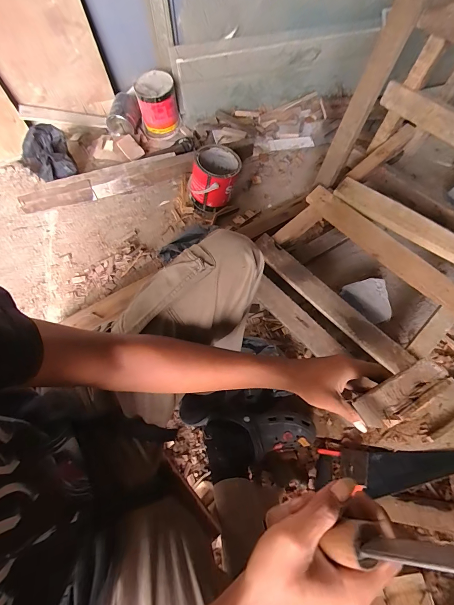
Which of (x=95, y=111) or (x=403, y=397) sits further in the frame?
(x=95, y=111)

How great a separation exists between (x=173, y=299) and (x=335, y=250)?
0.74 metres

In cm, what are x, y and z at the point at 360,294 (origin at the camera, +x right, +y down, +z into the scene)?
(38.1, -2.4, 85.4)

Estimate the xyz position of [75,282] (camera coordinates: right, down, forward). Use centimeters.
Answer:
(-48.6, -6.4, 96.3)

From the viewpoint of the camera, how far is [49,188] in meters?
1.05

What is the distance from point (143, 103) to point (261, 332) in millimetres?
999

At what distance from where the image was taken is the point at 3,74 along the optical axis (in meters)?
1.11

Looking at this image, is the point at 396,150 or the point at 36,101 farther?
the point at 36,101

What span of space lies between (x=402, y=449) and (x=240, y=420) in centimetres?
40.0

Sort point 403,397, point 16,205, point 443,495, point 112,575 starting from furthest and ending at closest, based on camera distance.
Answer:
1. point 16,205
2. point 443,495
3. point 112,575
4. point 403,397

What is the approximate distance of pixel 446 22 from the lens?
67.3 cm

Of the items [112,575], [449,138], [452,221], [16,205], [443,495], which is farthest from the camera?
[16,205]

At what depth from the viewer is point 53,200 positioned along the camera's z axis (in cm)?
105.2

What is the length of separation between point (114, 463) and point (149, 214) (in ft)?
2.83

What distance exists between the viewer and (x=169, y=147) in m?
1.20

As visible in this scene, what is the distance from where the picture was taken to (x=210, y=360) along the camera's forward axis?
1.358ft

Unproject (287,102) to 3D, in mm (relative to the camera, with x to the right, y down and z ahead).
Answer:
(260, -856, 1280)

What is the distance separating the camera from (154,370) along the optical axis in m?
0.40

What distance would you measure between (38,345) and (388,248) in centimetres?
82.2

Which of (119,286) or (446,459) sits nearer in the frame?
(446,459)

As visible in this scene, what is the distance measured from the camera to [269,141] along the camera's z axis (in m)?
1.23

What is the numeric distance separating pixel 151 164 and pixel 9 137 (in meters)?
0.60

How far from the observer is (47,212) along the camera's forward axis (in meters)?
1.11
